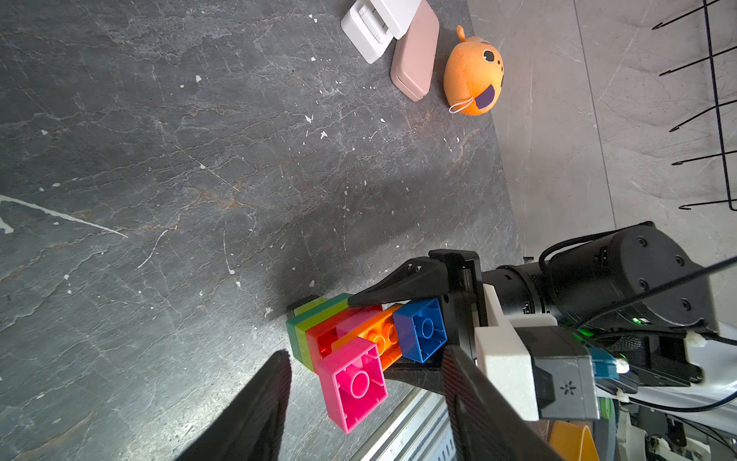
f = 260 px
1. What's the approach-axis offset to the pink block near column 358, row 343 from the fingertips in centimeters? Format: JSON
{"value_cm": 4.5}
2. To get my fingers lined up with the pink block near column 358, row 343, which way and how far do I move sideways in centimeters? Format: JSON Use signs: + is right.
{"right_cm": -0.6}
